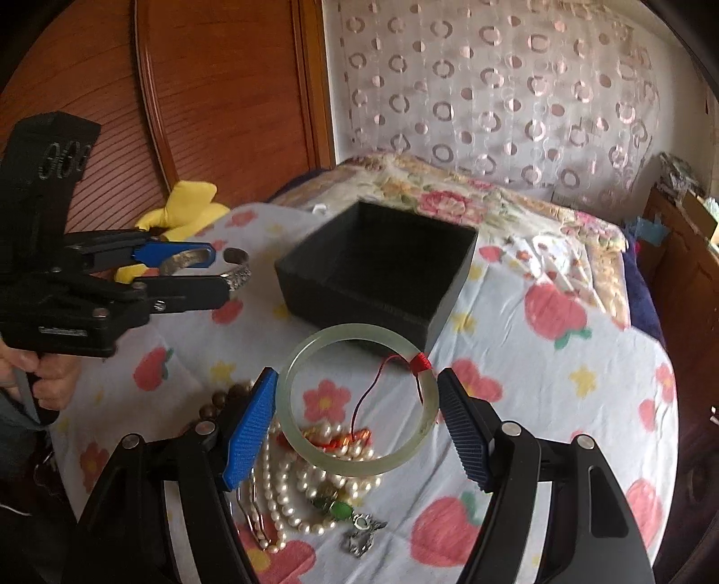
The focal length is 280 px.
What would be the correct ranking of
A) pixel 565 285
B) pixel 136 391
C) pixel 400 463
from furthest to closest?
pixel 565 285
pixel 136 391
pixel 400 463

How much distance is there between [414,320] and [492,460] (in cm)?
10.1

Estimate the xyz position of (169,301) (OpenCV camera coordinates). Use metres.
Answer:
(-0.090, -0.001, 0.110)

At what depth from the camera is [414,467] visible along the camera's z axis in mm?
148

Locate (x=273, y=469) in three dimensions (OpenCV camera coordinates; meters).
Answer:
(-0.055, 0.108, 0.150)

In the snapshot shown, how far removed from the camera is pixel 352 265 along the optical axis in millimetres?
285

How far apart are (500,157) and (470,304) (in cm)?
183.5

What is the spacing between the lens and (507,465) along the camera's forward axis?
2.29 inches

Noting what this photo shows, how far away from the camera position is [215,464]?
61 millimetres

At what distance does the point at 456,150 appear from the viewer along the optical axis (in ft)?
5.406

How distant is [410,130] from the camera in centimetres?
171.0

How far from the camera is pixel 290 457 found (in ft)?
0.501

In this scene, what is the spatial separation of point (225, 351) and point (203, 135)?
0.855 meters

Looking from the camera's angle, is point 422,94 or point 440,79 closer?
point 440,79

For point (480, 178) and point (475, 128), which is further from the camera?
point (480, 178)

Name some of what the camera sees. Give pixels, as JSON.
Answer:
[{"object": "pale jade bangle", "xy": [360, 400]}]

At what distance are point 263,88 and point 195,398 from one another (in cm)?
111.5

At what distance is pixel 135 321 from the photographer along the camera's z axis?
0.094 meters
